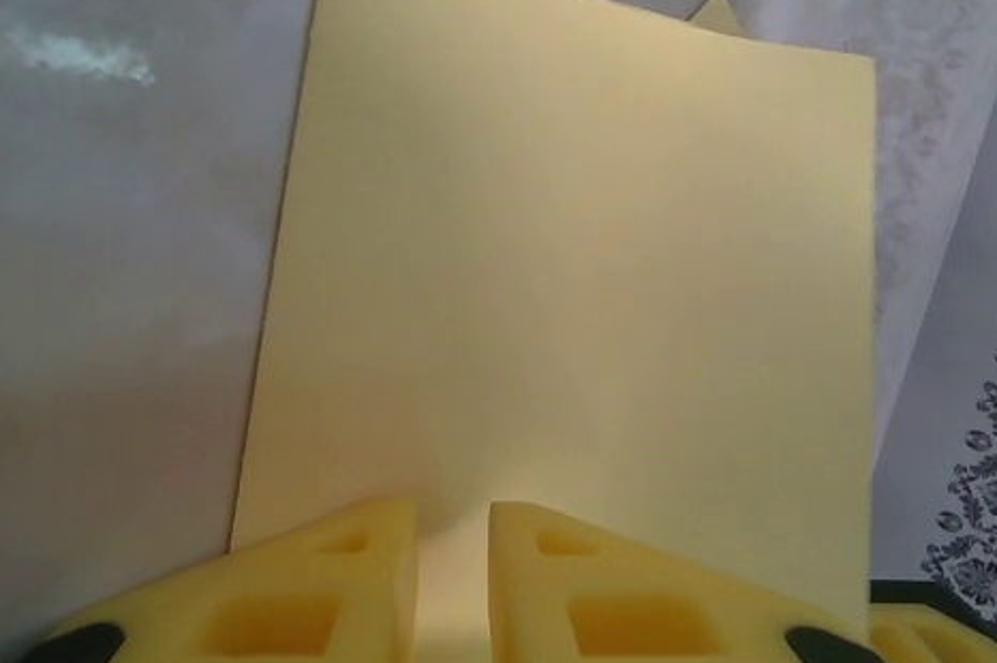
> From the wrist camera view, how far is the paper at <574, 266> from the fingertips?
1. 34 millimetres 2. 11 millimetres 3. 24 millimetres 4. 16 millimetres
1
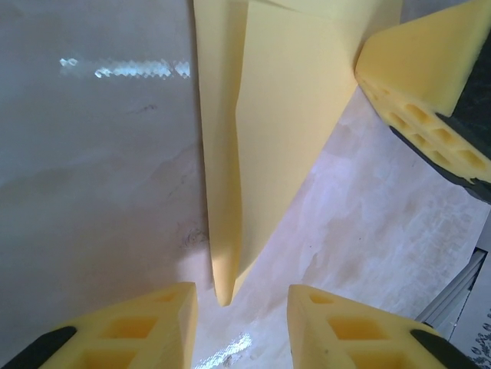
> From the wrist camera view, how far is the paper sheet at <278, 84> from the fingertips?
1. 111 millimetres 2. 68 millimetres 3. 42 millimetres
2
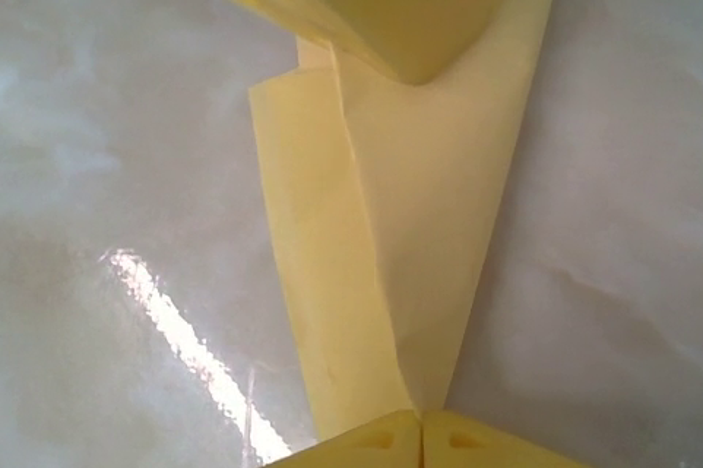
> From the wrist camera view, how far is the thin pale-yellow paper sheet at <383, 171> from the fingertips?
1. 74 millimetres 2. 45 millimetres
2
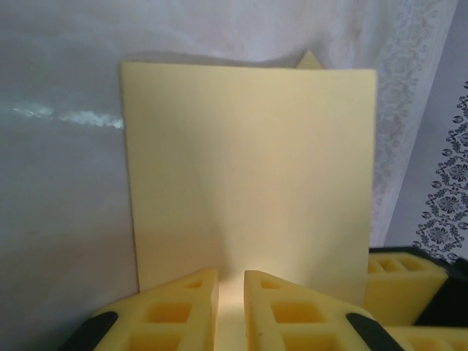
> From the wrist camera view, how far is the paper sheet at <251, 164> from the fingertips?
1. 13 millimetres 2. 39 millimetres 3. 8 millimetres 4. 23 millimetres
2
